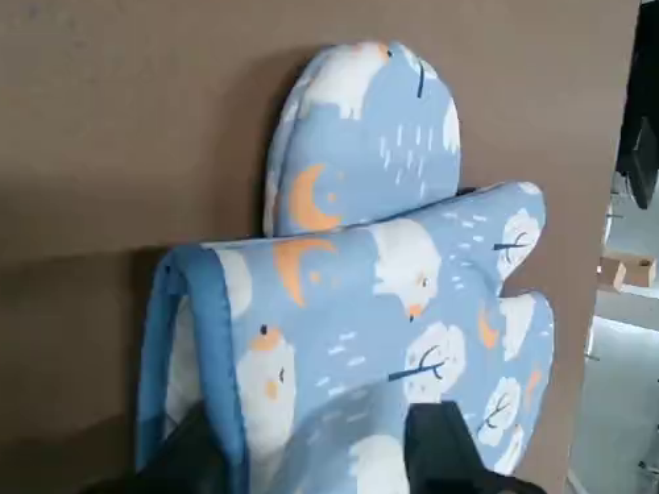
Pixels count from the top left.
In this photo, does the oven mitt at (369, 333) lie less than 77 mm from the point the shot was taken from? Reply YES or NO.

NO.

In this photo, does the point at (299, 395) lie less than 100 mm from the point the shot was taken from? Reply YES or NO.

NO.

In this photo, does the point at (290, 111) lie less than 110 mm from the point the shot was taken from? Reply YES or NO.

NO.

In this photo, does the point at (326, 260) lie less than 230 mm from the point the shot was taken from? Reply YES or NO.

YES.

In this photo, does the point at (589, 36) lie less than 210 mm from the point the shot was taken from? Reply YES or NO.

NO.

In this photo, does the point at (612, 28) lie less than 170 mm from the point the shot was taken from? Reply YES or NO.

NO.

